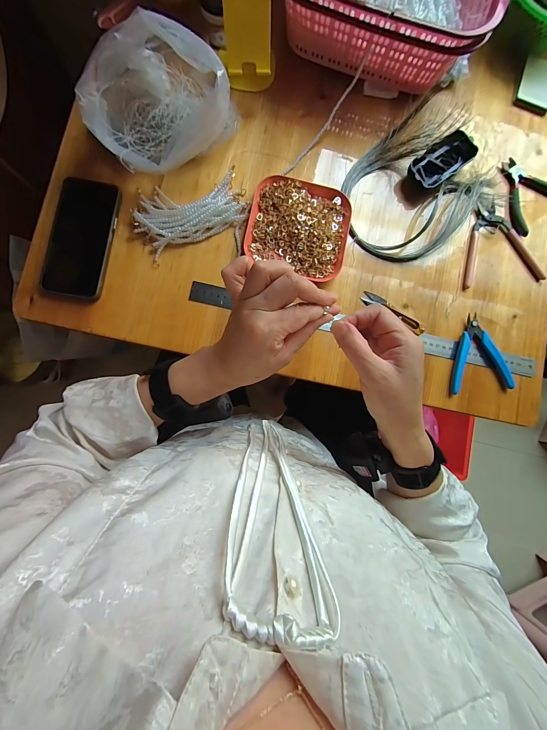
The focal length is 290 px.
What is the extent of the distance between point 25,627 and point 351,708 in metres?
0.149

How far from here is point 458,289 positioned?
446mm

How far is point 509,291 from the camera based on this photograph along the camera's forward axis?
17.99 inches

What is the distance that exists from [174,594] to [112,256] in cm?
41.2

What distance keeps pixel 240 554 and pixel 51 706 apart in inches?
3.82

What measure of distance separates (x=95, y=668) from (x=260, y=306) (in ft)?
0.729

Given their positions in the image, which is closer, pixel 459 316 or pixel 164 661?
pixel 164 661

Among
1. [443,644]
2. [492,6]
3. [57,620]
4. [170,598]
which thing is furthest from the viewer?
[492,6]

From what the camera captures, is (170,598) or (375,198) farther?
(375,198)

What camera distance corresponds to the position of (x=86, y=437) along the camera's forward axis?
28.7cm

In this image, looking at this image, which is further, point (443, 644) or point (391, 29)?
point (391, 29)

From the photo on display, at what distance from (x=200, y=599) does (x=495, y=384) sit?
1.573 feet

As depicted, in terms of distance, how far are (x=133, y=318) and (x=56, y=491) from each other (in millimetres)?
246

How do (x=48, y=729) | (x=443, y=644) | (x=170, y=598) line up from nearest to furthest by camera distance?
(x=48, y=729)
(x=170, y=598)
(x=443, y=644)

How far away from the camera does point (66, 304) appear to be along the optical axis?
15.55 inches

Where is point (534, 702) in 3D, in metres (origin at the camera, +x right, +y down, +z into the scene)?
(0.155, 0.200, 0.173)

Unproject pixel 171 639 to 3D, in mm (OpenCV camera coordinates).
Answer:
(-49, 131, 139)

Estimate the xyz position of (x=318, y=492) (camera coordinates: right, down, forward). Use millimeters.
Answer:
(38, 108, 246)

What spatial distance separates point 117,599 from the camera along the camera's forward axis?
5.76 inches

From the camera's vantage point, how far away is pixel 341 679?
13.5cm

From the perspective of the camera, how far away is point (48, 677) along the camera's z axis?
0.393 feet

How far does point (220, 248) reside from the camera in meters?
0.424

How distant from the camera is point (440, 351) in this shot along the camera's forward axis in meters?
0.438
